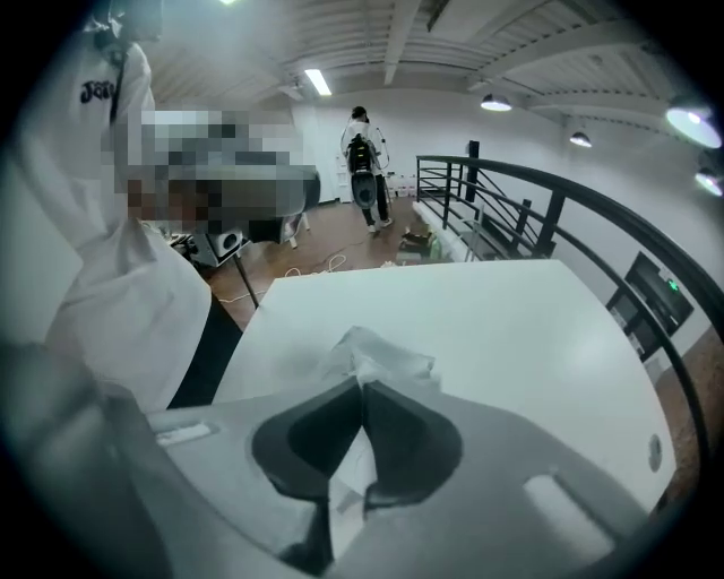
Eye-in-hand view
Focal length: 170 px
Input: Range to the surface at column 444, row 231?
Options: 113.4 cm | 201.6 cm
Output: 201.6 cm
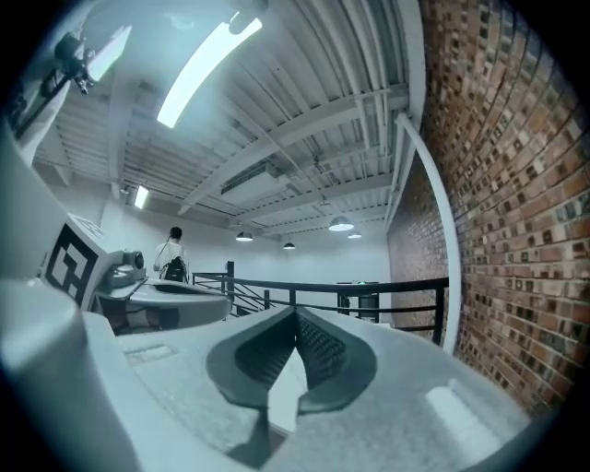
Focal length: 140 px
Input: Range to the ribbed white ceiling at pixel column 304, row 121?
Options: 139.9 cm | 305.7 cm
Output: 139.9 cm
